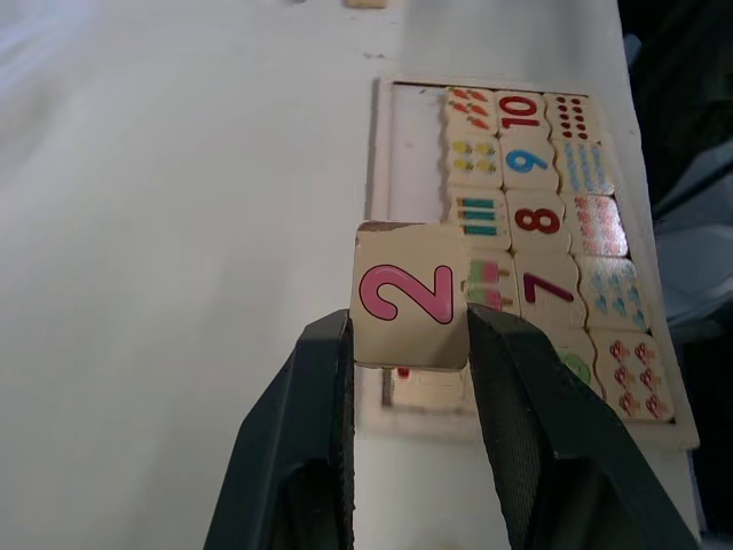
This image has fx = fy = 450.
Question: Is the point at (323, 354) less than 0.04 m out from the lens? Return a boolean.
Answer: False

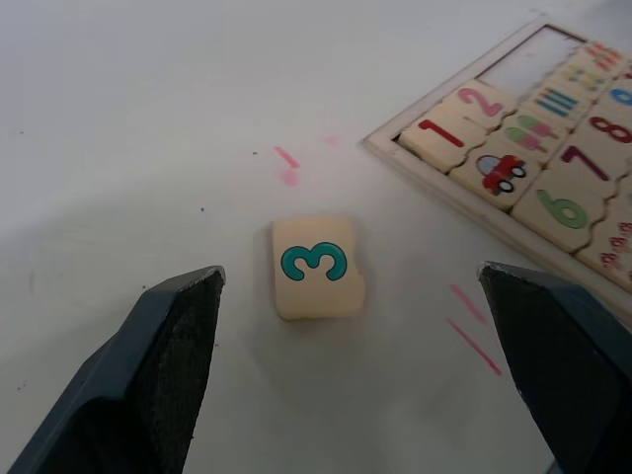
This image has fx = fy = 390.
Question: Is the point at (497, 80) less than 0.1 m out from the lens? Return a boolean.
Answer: False

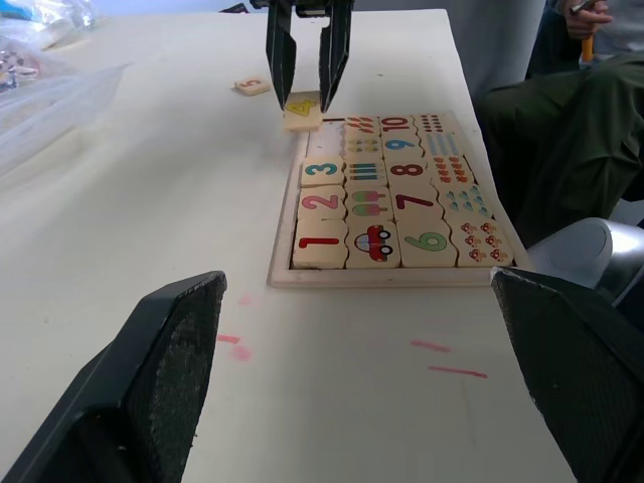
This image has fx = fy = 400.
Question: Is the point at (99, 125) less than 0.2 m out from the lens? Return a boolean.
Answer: False

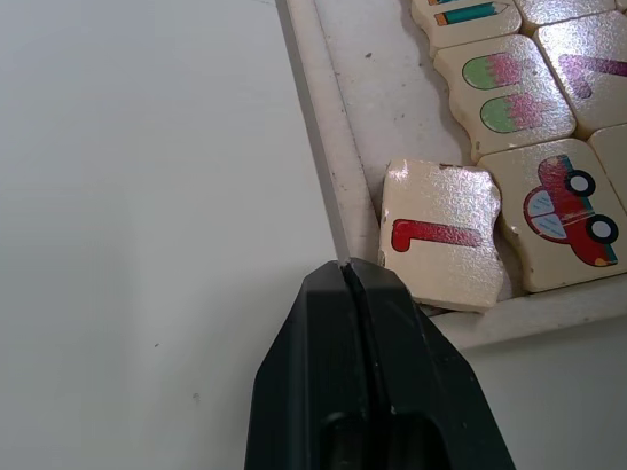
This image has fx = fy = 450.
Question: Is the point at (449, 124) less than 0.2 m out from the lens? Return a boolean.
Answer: True

